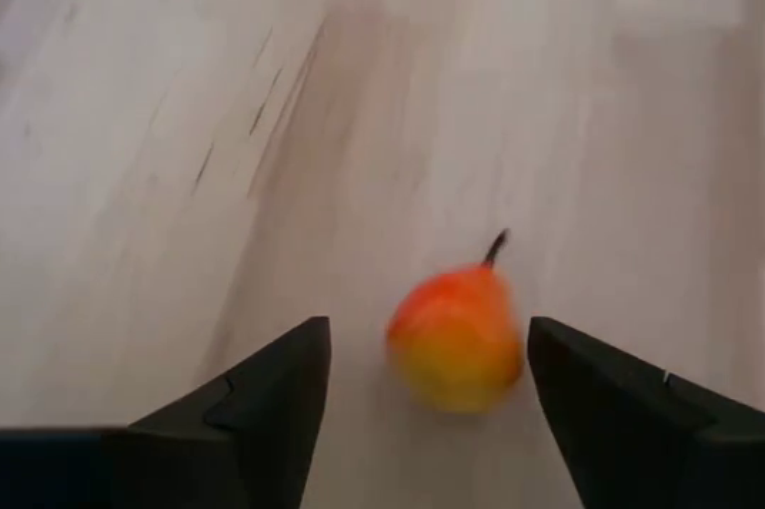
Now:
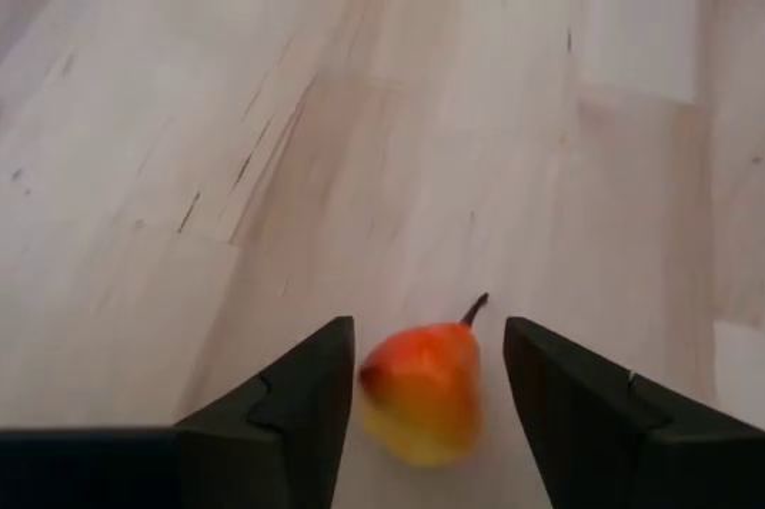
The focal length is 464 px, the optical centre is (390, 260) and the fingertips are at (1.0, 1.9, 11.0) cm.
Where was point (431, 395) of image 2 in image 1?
[456, 341]
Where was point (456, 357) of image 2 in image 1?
[480, 299]
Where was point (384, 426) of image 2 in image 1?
[409, 373]
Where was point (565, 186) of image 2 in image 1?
[598, 124]
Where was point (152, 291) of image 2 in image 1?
[170, 249]
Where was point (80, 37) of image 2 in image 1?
out of view
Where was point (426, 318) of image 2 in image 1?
[448, 264]
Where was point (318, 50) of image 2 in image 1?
out of view
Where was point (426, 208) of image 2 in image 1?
[447, 152]
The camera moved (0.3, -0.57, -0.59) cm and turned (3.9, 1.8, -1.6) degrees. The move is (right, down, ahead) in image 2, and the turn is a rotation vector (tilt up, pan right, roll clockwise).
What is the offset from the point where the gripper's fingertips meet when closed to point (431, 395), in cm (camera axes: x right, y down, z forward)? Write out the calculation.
Same point in image 1: (456, 341)
Lens distortion: small
With the camera's turn undone = (456, 341) rotated by (-3.9, -1.8, 1.6) degrees = (439, 375)
Disparity in y = 375 - 395 = -20 px
Pixels from centre = 375 - 260 = 115 px
Depth = (focal length * move down - pixels from centre * move ahead) / disparity = (464 * (-0.57) - 115 * (-0.59)) / (-20) = (-264.48 - (-67.85)) / (-20) = -196.63 / (-20) = 9.8 cm
Right of the camera = (x - centre x) * depth / focal length = (431 - 390) * 9.8 / 464 = 0.9 cm
Down from the camera = (y - centre y) * depth / focal length = (395 - 260) * 9.8 / 464 = 2.9 cm
Offset = (right, down, depth) - fingertips = (0.9, 2.9, 9.8) - (1.0, 1.9, 11.0) = (-0.1, 1.0, -1.2) cm
Between the fingers? yes
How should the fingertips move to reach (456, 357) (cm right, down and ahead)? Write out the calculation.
Same point in image 1: (480, 299)
Lens distortion: small
With the camera's turn undone = (480, 299) rotated by (-3.9, -1.8, 1.6) degrees = (464, 333)
Disparity in y = 333 - 357 = -24 px
Pixels from centre = 333 - 260 = 73 px
Depth = (focal length * move down - pixels from centre * move ahead) / disparity = (464 * (-0.57) - 73 * (-0.59)) / (-24) = (-264.48 - (-43.07)) / (-24) = -221.41 / (-24) = 9.2 cm
Right of the camera = (x - centre x) * depth / focal length = (456 - 390) * 9.2 / 464 = 1.3 cm
Down from the camera = (y - centre y) * depth / focal length = (357 - 260) * 9.2 / 464 = 1.9 cm
Offset = (right, down, depth) - fingertips = (1.3, 1.9, 9.2) - (1.0, 1.9, 11.0) = (0.3, 0.0, -1.8) cm
Between the fingers? yes
